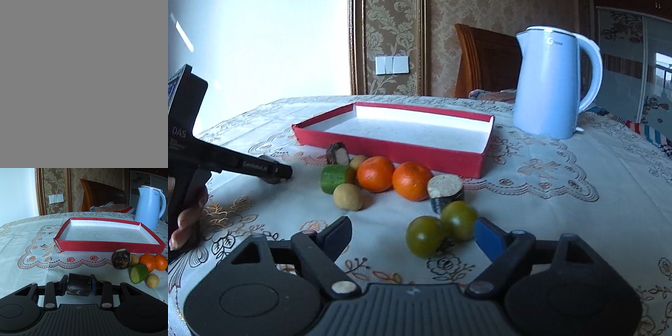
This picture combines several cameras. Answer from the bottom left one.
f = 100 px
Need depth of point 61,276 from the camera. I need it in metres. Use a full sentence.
The depth of point 61,276 is 0.177 metres.
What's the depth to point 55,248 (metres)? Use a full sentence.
Point 55,248 lies at roughly 0.251 metres from the camera.
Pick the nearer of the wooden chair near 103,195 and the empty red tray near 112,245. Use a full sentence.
Depth-wise, of the wooden chair near 103,195 and the empty red tray near 112,245, the nearer is the empty red tray.
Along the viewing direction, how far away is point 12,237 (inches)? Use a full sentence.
The camera is separated from point 12,237 by 12.9 inches.
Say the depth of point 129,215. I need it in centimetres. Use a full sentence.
The camera is separated from point 129,215 by 62.1 centimetres.
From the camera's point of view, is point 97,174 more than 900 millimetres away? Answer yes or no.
yes
